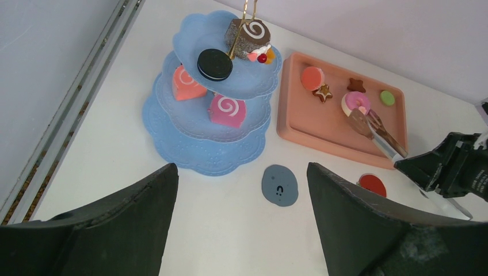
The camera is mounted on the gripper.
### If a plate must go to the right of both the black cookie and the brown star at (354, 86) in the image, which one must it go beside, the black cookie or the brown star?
the brown star

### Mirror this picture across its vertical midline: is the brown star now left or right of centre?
left

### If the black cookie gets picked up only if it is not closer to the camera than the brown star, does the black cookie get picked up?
no

